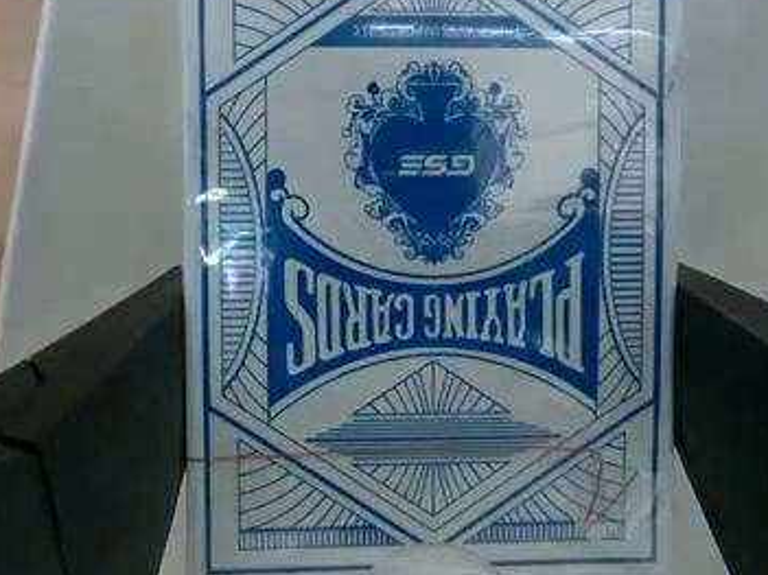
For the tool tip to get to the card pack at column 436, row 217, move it 0.1 inches left, 0.7 inches up and 0.4 inches back.
